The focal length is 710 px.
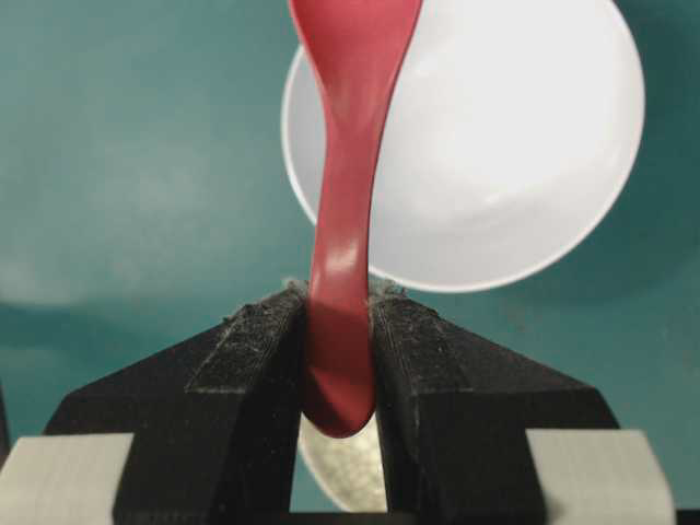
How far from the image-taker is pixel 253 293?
0.400 metres

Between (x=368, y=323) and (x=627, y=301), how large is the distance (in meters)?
0.236

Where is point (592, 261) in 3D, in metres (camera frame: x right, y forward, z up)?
(0.122, 0.353, 0.005)

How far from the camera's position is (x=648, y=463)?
0.250ft

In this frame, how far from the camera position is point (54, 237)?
440mm

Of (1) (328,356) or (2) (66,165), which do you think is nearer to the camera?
(1) (328,356)

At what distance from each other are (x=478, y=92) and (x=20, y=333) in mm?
310

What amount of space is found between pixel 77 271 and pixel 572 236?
29.2cm

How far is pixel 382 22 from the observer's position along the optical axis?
16.1 cm

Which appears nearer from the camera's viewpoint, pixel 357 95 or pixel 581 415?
pixel 581 415

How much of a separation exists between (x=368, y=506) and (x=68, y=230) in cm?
24.7

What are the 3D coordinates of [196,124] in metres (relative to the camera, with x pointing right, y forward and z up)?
(-0.088, 0.417, 0.087)

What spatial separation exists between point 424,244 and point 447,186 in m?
0.041

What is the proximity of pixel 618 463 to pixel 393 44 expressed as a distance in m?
0.113

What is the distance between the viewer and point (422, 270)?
316 mm

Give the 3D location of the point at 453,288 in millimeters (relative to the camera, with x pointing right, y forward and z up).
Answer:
(46, 305, -7)

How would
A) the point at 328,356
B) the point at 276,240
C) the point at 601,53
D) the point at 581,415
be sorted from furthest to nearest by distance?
1. the point at 276,240
2. the point at 601,53
3. the point at 328,356
4. the point at 581,415

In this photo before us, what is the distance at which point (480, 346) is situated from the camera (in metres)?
0.109

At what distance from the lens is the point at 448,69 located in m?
0.368

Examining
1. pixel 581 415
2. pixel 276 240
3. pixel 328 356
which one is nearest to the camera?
pixel 581 415

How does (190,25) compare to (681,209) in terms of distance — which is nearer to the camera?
(681,209)

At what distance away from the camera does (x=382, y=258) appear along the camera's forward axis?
0.319 m

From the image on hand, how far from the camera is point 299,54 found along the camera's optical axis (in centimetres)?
32.5
